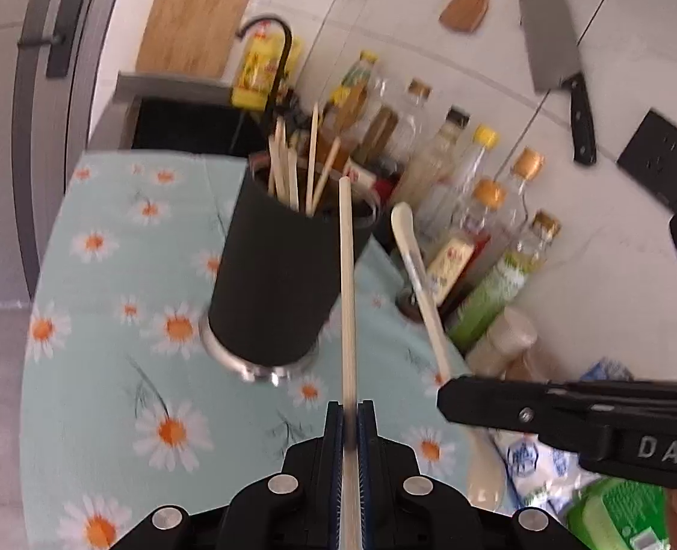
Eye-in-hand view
> From where this photo was taken, how far away is the spot at (507, 119)? (in millimeters) A rough figure will do.
Roughly 458 millimeters.
> So which is further, the spot at (270, 473) or the spot at (573, 74)?
The spot at (573, 74) lies farther out.
> The spot at (254, 459): more than 460 millimeters from the lens or not?
no
> In the actual world, the spot at (122, 297) is how far from the spot at (447, 166)? (in millimeters) A rough figure will do.
It's about 443 millimeters.
> Could you estimate how far the spot at (122, 297) is from the camera? (in millimeters) A rough figure will do.
It's roughly 318 millimeters from the lens.
> So which is further, the spot at (210, 403) or the spot at (447, 166)?
The spot at (447, 166) lies farther out.
> How far is the spot at (254, 459) to the spot at (507, 119)? (in millimeters) A rough figure will do.
It's about 516 millimeters.
